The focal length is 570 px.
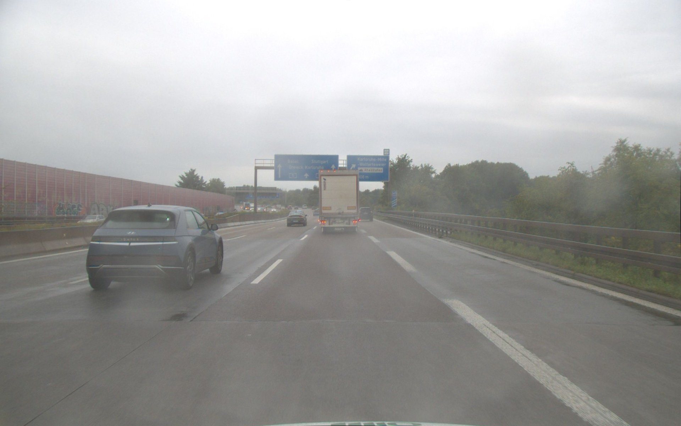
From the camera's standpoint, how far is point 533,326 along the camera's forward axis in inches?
310

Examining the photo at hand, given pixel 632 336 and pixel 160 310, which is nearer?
pixel 632 336

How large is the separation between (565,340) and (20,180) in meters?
59.7

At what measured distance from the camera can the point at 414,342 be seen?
22.1ft

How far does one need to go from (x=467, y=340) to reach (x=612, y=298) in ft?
15.4

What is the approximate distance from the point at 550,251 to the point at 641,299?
8.02 metres

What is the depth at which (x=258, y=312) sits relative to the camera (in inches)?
348

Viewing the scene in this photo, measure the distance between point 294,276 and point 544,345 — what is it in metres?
7.83

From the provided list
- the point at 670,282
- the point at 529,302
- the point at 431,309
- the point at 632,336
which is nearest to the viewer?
the point at 632,336

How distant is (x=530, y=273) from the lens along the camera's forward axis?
14324 mm

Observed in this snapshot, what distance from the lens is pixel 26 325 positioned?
27.7 ft

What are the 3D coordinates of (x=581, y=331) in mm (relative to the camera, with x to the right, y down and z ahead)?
(3100, 1529, 7551)

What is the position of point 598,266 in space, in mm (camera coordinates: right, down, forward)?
(5989, 1293, 13588)

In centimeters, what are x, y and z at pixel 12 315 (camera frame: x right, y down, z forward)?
(-504, 153, 866)

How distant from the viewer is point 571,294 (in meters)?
10.9

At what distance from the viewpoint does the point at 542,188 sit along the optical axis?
3019 cm

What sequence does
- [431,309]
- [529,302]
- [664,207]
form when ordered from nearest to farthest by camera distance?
[431,309], [529,302], [664,207]

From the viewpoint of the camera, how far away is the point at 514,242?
21.9m

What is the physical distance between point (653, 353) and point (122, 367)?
5659 mm

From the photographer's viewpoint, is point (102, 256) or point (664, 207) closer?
point (102, 256)

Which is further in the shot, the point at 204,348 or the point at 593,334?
the point at 593,334

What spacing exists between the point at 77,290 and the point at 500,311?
6591mm

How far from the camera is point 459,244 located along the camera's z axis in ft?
83.6
